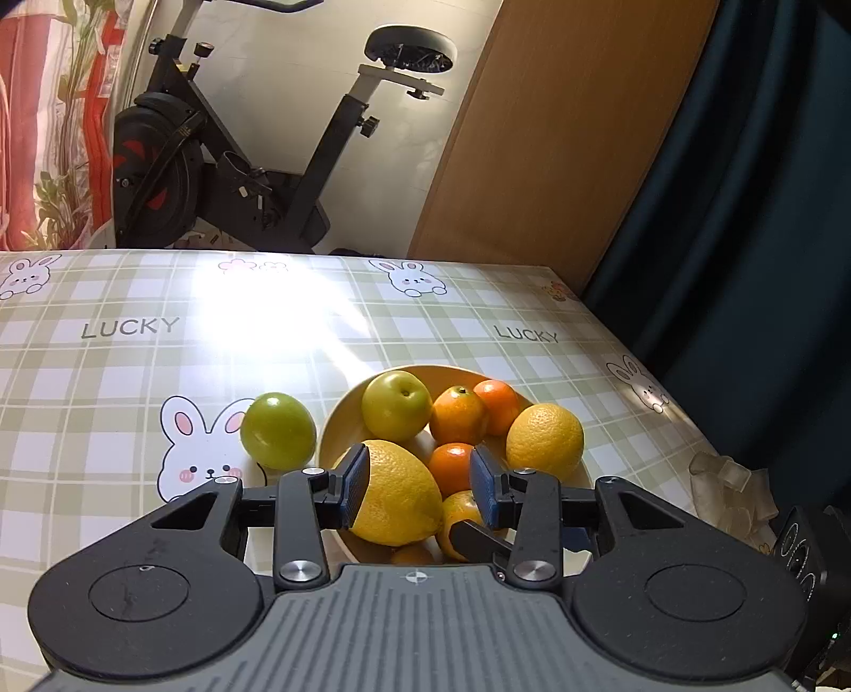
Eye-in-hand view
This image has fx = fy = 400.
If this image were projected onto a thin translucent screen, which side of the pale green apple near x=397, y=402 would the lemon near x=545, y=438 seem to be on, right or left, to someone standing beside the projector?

right

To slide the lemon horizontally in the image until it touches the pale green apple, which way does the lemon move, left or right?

left

